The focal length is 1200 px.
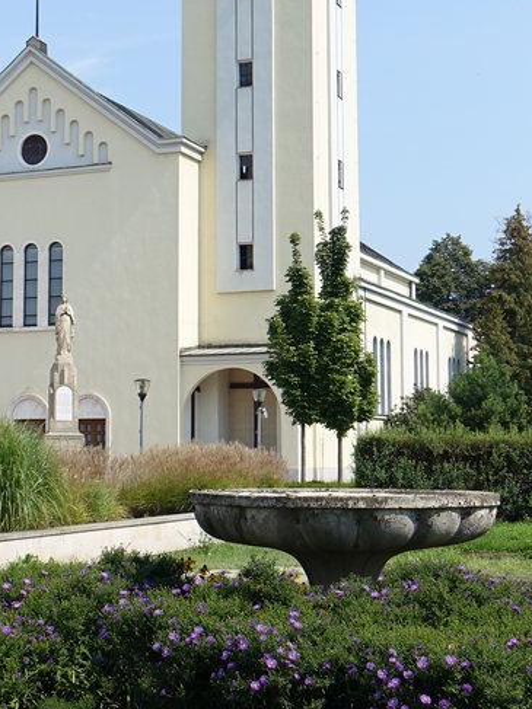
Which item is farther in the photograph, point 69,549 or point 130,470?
point 130,470

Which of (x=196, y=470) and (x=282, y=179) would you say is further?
(x=282, y=179)

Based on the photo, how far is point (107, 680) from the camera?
5.46 metres

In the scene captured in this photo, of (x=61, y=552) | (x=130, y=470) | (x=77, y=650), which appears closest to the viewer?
(x=77, y=650)

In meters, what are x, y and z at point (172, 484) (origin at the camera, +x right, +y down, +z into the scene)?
(-1.68, 2.31, 21.47)

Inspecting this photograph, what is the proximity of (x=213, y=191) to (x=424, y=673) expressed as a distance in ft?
116

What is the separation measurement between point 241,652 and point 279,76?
35.0 metres

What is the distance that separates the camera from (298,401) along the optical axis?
33.2 metres

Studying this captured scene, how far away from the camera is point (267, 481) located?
992 inches

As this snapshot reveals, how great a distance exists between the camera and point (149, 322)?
37749mm

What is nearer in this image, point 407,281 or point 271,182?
point 271,182

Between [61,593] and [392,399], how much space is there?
40.9 metres

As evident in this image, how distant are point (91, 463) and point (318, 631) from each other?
587 inches

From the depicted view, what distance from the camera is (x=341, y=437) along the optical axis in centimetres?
3372

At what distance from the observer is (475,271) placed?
235 ft

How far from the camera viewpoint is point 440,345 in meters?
54.6

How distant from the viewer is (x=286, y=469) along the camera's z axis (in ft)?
94.1

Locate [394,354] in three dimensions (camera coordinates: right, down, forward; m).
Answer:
(4.88, -0.04, 46.97)

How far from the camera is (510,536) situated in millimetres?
20109

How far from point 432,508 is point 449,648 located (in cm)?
175

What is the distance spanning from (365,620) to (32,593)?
182 centimetres

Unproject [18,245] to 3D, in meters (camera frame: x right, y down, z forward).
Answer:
(-8.45, -3.73, 40.12)

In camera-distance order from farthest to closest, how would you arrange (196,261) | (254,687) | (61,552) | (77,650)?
(196,261), (61,552), (77,650), (254,687)
